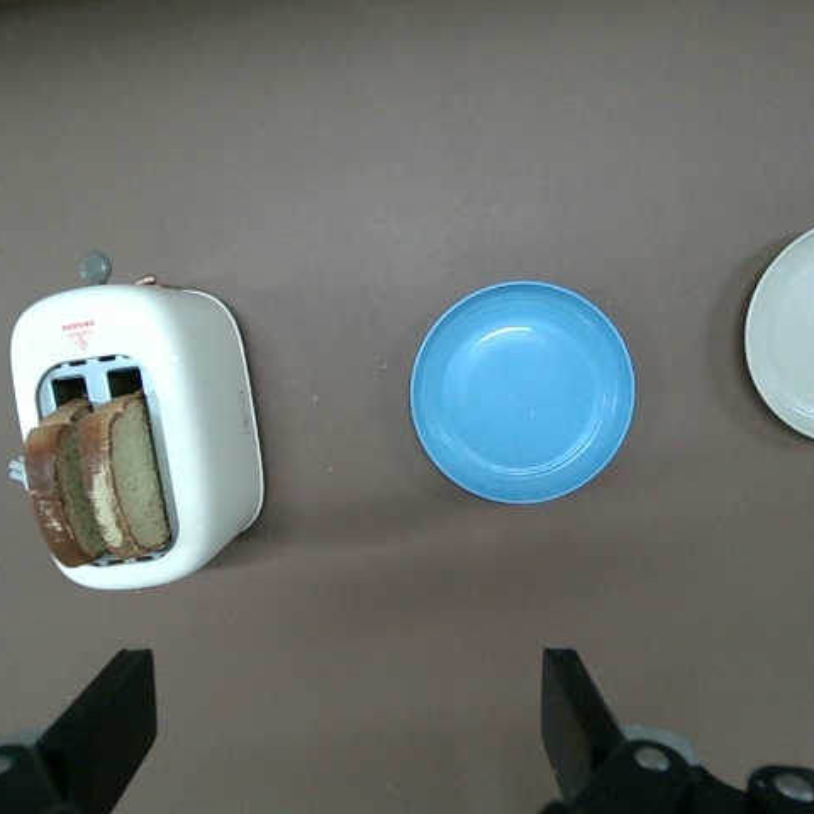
Query: width of the blue plate at (524,382)? Roughly is fine.
Result: Roughly 20 centimetres.
Query: Could you estimate how far the blue plate at (524,382) is from the camera? Roughly is fine.
Result: Roughly 60 centimetres.
